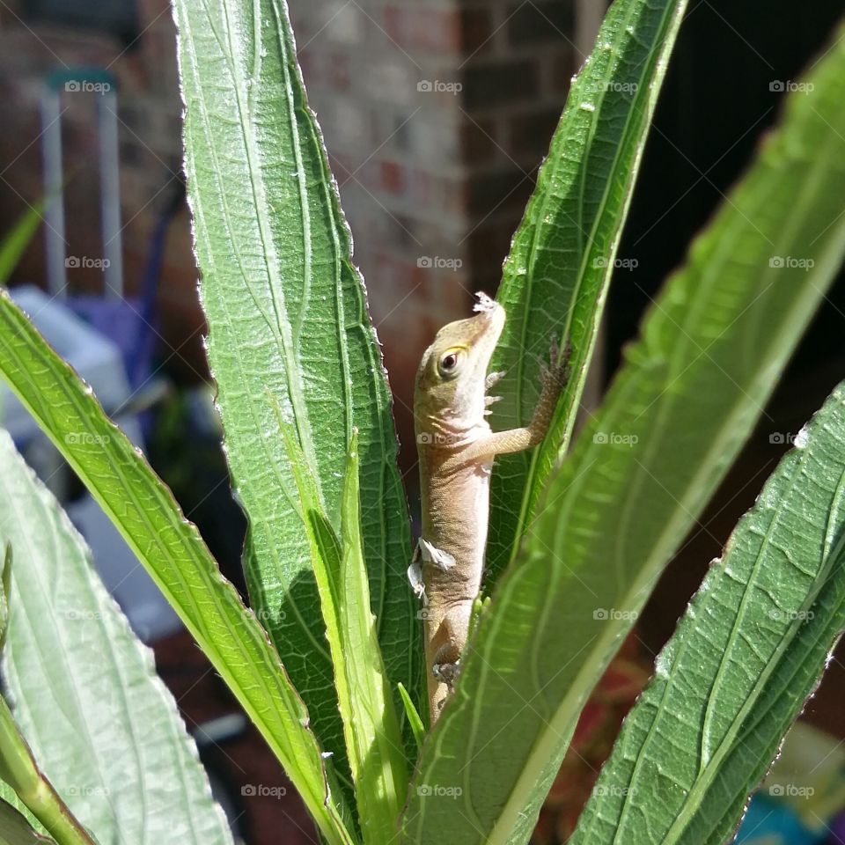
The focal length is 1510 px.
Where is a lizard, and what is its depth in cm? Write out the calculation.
Position in the image: (461, 476)
Edges: (433, 723), (486, 297)
Size in pixels = √((486 − 433)² + (723 − 297)²) = 429 px
Real size ≈ 5.2 cm
Depth = focal length × real size / size in pixels = 1510 × 5.2 / 429 = 18.3 cm
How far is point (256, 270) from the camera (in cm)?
14.3
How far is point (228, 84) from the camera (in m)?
0.142
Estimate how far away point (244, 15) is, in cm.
14.2
